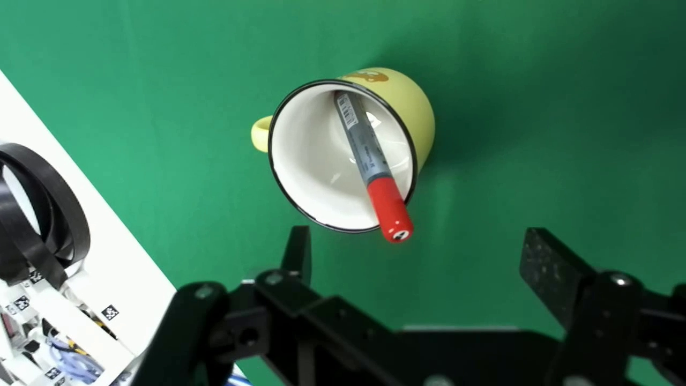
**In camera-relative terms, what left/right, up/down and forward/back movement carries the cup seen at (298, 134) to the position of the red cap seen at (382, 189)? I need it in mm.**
right: 52; down: 37; back: 36

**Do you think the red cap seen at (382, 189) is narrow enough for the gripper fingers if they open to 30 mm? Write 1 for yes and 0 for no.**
1

